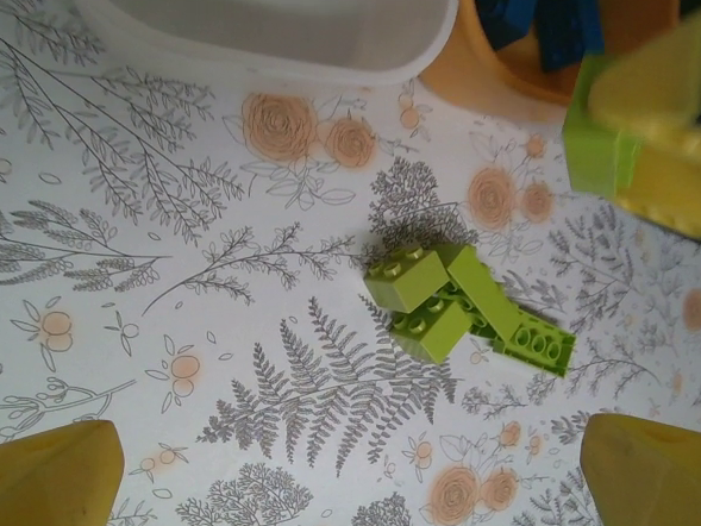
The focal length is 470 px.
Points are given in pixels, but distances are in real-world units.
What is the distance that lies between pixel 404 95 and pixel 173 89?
0.128 meters

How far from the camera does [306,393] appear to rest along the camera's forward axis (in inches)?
9.78

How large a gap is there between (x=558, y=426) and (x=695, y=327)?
18.7 cm

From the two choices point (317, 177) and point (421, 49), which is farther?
point (317, 177)

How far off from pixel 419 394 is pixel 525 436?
101mm

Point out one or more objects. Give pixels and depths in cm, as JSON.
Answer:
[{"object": "orange container", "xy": [481, 83], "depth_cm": 22.8}]

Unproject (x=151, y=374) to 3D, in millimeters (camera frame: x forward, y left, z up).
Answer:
(212, 92, -52)

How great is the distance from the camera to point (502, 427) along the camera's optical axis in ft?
1.034

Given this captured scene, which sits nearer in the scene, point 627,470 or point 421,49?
point 627,470

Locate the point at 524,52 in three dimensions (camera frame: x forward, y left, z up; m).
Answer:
(0.307, -0.115, 0.138)

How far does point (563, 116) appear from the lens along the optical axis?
9.92 inches

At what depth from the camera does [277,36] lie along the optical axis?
232 millimetres

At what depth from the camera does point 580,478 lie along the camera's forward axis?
355 mm

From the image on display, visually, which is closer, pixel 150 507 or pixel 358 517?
pixel 150 507

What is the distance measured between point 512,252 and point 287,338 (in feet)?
0.542

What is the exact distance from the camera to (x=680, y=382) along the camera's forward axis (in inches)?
16.22

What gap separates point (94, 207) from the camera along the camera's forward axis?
20.0cm

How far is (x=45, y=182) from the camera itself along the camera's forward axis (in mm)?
191
